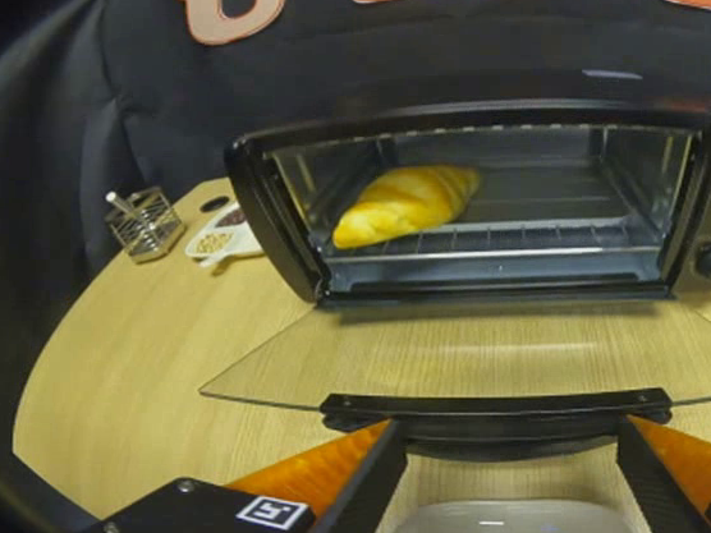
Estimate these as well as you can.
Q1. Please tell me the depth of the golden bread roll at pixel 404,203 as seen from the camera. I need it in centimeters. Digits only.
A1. 29.4

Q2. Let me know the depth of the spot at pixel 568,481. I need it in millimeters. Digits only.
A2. 182

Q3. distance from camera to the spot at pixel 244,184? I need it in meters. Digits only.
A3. 0.290

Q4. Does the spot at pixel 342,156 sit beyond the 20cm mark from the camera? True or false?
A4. true

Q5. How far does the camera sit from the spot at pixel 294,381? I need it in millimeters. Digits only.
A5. 319

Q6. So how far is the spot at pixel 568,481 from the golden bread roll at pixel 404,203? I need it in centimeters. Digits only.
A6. 23.3

